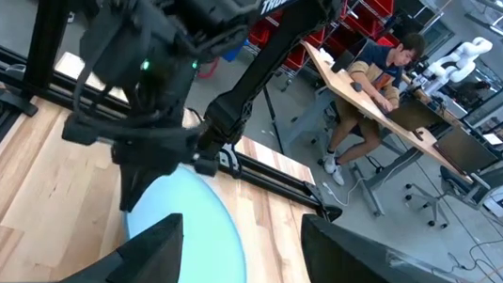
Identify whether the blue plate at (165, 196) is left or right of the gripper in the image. Left, as far as I can tell.
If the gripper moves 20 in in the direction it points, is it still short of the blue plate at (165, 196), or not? No
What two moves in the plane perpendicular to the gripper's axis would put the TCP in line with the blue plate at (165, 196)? It's 3.5 in to the left and 6.2 in down.
